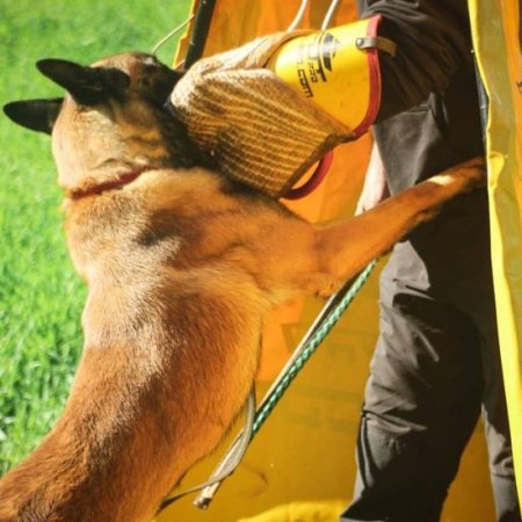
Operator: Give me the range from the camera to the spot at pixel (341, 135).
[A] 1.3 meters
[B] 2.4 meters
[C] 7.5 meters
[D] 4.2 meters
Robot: A
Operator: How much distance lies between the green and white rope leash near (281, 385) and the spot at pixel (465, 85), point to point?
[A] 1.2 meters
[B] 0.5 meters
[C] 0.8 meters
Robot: B
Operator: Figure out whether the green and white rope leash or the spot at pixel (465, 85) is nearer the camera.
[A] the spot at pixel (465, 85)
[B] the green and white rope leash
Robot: A
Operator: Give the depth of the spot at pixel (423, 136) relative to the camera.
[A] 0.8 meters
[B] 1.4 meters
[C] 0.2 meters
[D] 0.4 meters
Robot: B
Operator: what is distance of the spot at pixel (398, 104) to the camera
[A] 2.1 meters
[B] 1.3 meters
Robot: B
